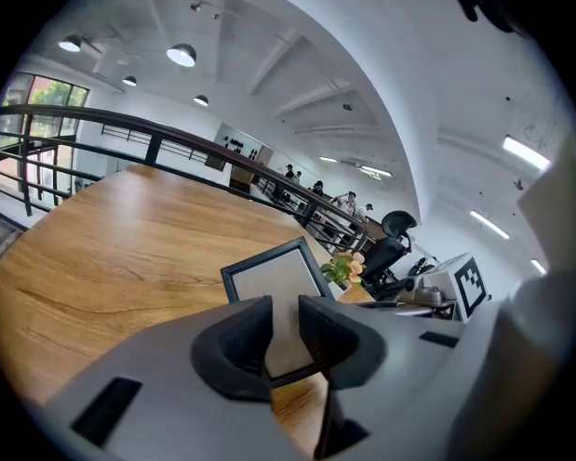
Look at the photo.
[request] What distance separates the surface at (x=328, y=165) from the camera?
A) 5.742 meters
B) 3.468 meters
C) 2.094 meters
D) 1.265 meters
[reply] A)
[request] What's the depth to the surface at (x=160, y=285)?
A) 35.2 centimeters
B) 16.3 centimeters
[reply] B)
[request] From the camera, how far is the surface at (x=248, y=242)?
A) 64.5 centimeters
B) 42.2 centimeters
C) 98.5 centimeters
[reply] B)
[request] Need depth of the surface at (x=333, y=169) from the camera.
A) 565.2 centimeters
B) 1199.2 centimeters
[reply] A)
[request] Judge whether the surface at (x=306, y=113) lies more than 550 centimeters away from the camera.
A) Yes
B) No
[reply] B)
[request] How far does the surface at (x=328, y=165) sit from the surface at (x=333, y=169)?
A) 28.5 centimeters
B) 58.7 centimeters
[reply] A)
